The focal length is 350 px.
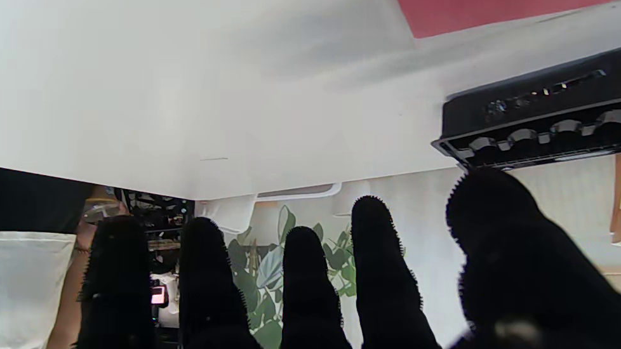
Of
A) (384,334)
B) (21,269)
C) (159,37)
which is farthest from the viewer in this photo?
(21,269)

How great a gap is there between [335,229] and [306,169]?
0.574 ft

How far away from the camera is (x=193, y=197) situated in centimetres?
66.1

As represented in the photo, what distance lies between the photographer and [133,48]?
206 mm

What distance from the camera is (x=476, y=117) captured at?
25.2 cm

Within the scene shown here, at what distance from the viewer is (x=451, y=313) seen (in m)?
0.514

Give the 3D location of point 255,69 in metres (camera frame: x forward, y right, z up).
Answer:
(0.231, -0.035, 0.069)

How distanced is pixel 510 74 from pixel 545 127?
6.7 cm

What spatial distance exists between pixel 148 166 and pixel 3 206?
43.0 centimetres

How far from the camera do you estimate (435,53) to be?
0.706ft

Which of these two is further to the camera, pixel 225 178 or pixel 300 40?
pixel 225 178

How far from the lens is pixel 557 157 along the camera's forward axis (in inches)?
12.55

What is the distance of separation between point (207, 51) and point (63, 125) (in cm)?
18.5

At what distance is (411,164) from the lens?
46.9 cm

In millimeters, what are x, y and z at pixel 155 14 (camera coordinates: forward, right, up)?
(179, -77, 80)

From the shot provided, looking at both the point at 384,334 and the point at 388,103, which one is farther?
the point at 388,103

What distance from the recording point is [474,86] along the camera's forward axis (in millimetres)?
258

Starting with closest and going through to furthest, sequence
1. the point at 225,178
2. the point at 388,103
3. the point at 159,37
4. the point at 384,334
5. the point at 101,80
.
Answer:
the point at 384,334, the point at 159,37, the point at 101,80, the point at 388,103, the point at 225,178

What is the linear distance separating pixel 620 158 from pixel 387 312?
570mm

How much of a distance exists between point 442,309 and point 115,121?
1.630 feet

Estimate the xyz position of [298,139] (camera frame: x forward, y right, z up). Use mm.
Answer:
(366, -12, 36)

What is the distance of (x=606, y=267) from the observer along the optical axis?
0.445 m

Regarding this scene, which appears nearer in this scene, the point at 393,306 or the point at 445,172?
the point at 393,306
